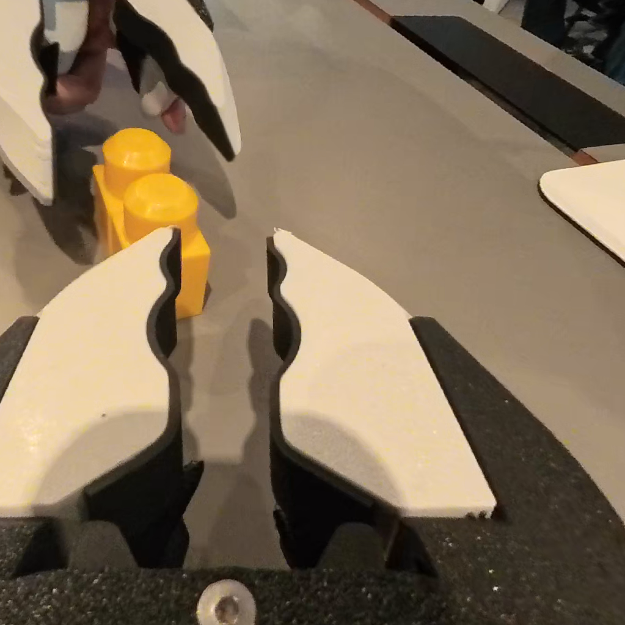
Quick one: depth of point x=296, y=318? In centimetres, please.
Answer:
9.5 centimetres
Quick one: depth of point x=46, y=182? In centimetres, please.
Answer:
15.1 centimetres
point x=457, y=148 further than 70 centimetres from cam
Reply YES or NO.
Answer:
NO
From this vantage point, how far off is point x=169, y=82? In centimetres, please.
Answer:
19.7 centimetres
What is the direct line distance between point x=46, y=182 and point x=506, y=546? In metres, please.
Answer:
0.159 metres
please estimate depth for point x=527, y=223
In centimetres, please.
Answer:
31.7 centimetres
